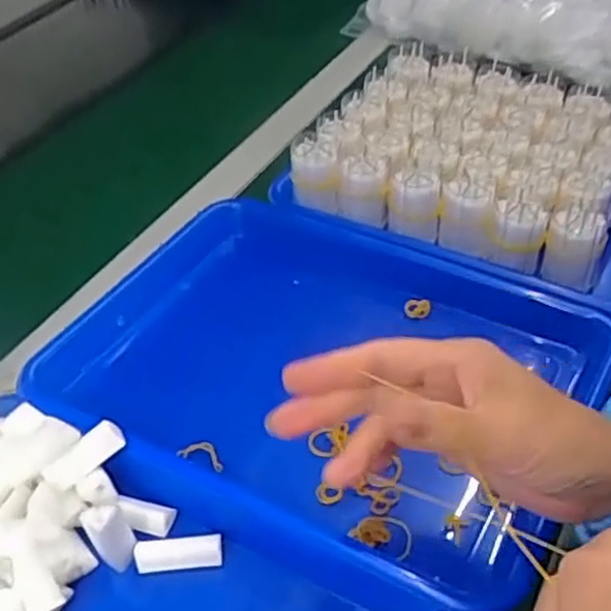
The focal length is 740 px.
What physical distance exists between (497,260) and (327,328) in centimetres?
13.6

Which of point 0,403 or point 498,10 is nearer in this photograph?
point 0,403

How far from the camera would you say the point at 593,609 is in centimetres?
20.8

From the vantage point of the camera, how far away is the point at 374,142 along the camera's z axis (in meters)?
0.597

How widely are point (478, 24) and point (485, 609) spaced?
2.176 feet

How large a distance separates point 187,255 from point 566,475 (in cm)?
34.8

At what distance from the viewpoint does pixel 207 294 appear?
1.888 ft

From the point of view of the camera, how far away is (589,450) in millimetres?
307

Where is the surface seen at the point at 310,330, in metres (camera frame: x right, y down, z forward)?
(0.004, 0.020, 0.569)

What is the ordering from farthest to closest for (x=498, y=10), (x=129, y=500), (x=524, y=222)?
(x=498, y=10)
(x=524, y=222)
(x=129, y=500)

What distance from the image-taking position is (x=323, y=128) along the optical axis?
624mm

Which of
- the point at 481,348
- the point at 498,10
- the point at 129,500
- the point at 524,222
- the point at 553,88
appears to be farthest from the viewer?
the point at 498,10

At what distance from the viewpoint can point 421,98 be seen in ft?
2.140

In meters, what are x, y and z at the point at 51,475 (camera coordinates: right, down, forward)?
(-0.140, 0.094, 0.403)

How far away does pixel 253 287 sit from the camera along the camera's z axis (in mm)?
579

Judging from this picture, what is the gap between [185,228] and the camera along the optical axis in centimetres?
57.4

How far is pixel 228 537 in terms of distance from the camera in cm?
40.6

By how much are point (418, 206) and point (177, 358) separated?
8.35 inches

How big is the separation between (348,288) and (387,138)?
129mm

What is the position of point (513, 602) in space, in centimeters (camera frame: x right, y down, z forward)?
(10.0, 14.3, 33.9)

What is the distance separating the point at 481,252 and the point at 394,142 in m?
0.116

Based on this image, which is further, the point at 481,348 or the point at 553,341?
the point at 553,341
